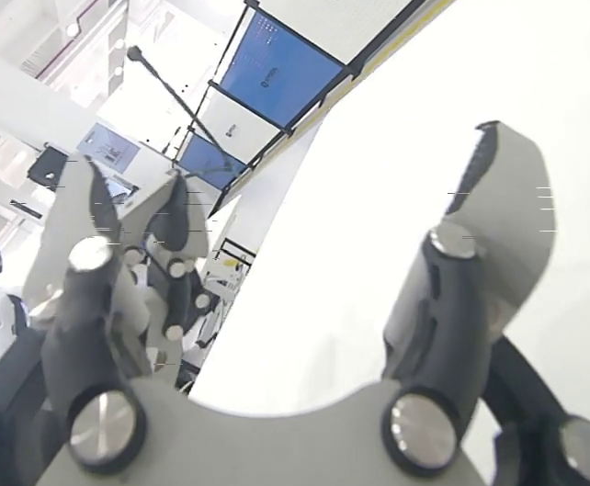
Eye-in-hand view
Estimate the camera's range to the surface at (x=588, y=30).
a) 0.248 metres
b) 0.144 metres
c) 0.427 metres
a
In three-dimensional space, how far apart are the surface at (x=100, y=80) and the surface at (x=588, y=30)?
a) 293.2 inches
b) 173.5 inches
a
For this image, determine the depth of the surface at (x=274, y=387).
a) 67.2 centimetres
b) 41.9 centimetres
b
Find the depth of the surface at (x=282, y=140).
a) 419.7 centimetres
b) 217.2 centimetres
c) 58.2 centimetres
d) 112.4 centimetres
a
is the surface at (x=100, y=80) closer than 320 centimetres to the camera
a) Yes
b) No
b
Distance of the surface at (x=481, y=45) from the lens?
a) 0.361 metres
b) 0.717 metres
a
